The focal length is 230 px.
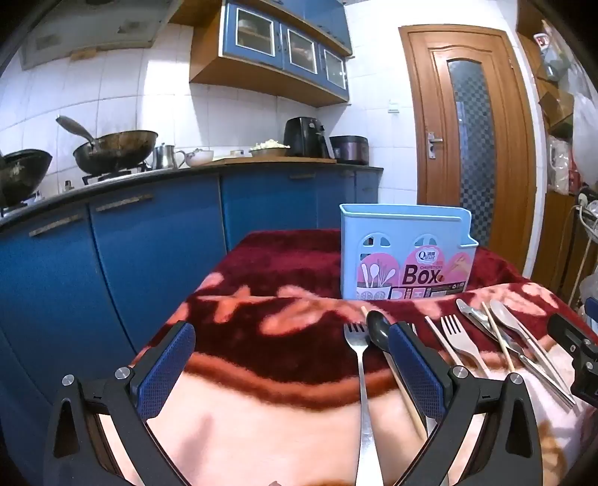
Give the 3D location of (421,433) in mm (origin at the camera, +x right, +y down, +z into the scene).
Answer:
(82, 114, 99)

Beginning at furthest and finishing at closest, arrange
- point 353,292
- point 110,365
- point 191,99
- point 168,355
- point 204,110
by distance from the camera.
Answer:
point 204,110, point 191,99, point 110,365, point 353,292, point 168,355

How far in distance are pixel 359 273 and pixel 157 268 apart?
50.9cm

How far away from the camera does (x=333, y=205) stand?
1097 millimetres

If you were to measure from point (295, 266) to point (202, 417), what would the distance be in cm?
27.2

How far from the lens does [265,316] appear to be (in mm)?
243

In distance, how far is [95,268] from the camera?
395mm

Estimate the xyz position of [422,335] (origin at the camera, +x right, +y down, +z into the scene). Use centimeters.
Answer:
(12.3, 7.6, 18.8)

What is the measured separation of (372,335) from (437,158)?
58.65 inches

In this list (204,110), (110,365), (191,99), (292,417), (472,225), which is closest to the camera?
(292,417)

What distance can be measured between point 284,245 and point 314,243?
62mm

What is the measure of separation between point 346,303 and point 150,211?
0.50 metres

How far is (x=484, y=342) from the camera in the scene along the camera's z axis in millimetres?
158

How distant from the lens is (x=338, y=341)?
0.649ft

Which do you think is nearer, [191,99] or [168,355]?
[168,355]

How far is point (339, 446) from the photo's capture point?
103mm

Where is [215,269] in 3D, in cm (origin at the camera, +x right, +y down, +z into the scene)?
(-12.9, 2.2, 36.7)

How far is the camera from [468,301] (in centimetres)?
22.8

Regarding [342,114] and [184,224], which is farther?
[342,114]

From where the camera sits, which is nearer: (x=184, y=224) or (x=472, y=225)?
(x=184, y=224)

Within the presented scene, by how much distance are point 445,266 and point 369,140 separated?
1.51 meters

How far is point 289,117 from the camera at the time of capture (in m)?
1.42

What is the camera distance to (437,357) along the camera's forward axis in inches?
2.75
